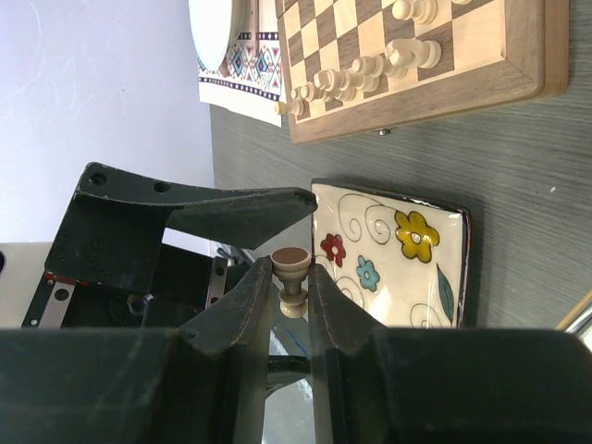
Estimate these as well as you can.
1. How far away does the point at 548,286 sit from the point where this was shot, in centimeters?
22.3
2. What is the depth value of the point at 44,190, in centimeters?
75.8
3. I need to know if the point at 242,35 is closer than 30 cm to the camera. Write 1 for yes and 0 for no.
0
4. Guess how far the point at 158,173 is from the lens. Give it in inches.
33.8
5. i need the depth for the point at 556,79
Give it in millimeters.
189
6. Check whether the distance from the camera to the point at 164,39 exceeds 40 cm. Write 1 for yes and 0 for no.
1
